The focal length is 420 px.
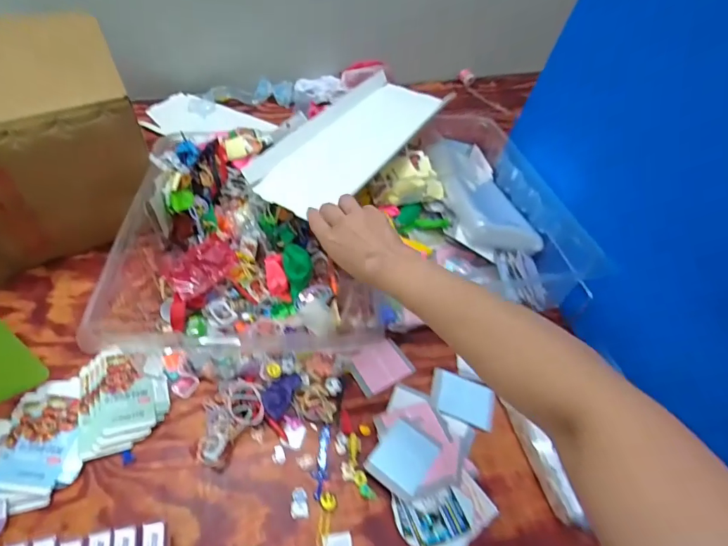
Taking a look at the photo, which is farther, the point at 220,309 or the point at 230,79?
the point at 230,79

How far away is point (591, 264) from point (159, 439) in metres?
0.661

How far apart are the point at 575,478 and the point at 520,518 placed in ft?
0.917

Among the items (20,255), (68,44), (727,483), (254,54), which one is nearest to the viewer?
(727,483)

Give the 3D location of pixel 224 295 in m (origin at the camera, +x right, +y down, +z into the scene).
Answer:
(-0.233, 0.037, 0.676)

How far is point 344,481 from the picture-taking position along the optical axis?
529mm

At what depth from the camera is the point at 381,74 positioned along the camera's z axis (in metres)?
0.913

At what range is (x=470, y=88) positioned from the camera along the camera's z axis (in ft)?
4.366

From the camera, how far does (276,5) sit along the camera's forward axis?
1.022 meters

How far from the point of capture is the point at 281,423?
1.840 ft

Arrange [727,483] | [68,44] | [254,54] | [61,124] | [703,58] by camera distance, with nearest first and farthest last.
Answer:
[727,483] → [703,58] → [61,124] → [68,44] → [254,54]

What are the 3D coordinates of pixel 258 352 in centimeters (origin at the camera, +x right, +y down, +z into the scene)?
(-16.5, 12.3, 63.9)

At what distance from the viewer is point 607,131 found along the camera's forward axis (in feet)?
2.042

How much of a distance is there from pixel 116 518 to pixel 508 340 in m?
0.480

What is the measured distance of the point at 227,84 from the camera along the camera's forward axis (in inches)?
44.03

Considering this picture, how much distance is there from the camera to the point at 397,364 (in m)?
0.648

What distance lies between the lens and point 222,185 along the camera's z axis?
2.266 feet

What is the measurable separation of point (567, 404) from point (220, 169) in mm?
596

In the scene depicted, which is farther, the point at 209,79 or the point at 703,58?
the point at 209,79

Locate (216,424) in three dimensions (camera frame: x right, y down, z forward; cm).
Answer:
(-19.5, 19.9, 53.6)

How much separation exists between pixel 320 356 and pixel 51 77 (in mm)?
826

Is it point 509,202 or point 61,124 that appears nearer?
point 61,124

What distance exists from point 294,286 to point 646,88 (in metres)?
0.528
